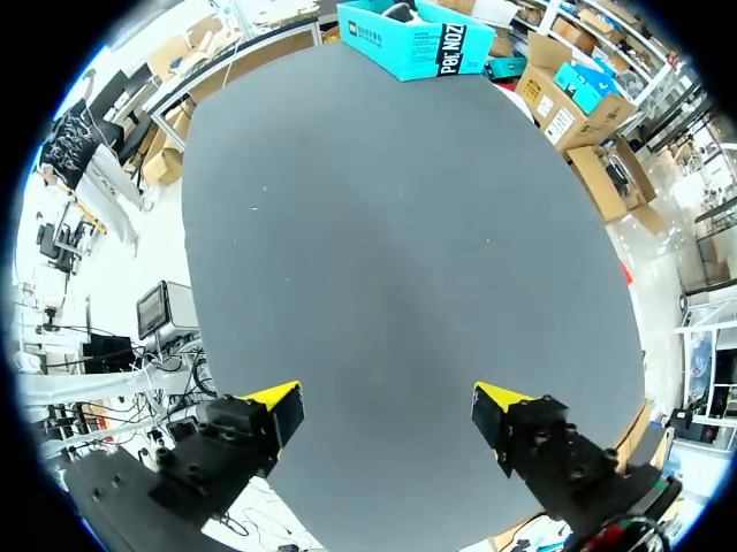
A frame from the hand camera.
point (234, 381) camera distance = 26.1 centimeters
point (472, 154) observed depth = 31.2 centimeters
farther target (point (355, 179), point (513, 380)) = point (355, 179)
